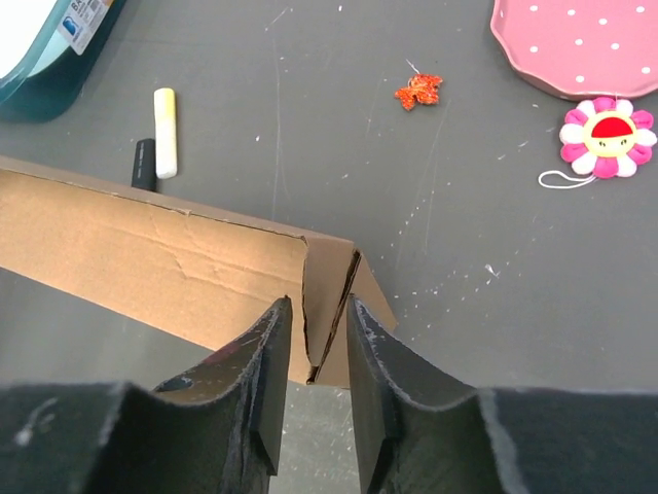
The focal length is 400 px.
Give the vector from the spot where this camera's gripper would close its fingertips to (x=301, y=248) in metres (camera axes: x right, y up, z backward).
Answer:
(-0.008, 0.021, -0.028)

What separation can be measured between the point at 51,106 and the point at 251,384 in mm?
603

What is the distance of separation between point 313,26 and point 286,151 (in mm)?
167

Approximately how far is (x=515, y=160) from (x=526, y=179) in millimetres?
21

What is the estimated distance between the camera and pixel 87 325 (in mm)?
418

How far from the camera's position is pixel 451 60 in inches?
16.01

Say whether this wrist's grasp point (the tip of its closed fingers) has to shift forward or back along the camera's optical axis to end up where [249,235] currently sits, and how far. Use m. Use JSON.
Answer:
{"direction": "forward", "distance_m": 0.039}

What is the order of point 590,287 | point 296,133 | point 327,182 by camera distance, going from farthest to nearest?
1. point 296,133
2. point 327,182
3. point 590,287

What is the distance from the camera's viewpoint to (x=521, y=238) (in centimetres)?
33.7

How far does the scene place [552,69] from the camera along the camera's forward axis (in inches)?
14.40

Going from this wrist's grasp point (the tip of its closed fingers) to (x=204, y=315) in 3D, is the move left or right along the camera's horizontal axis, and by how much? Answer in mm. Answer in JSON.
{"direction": "left", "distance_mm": 54}

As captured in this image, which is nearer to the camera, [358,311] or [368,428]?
[368,428]

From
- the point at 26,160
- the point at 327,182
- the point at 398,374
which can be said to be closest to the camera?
the point at 398,374

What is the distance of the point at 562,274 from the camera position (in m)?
0.321

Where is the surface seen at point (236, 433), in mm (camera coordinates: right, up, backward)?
(-14, -28, -60)

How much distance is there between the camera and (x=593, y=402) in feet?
0.109

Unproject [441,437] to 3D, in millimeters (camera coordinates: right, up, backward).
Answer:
(13, -21, -45)

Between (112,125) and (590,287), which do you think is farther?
(112,125)

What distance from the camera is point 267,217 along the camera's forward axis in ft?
1.325

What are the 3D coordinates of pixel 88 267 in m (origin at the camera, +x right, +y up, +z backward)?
(-0.127, -0.009, -0.212)

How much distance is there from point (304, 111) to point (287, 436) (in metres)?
0.320

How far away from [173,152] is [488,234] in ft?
1.121

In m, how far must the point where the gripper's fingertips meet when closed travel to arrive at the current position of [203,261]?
0.073

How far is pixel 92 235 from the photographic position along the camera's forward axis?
217 mm

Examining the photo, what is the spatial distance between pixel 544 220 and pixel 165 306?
30.1 centimetres

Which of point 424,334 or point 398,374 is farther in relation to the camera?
point 424,334

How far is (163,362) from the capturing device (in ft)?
1.260
